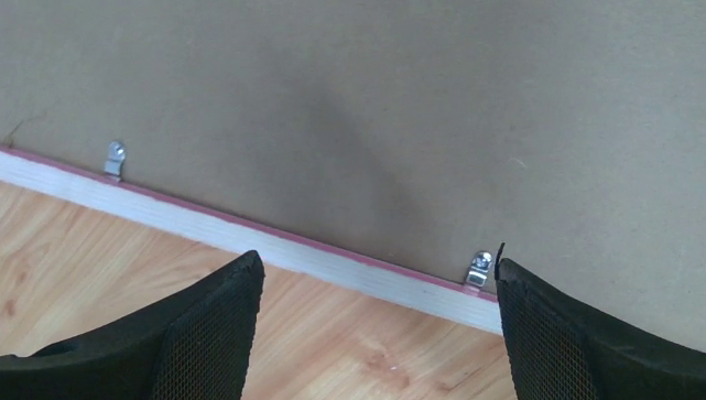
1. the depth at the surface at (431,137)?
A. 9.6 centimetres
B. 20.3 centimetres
B.
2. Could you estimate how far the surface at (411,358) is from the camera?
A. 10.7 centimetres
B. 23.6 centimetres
B.
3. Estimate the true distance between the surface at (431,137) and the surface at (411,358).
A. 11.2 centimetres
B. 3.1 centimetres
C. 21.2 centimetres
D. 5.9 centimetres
A.
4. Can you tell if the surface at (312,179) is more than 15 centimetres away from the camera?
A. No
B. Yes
B.
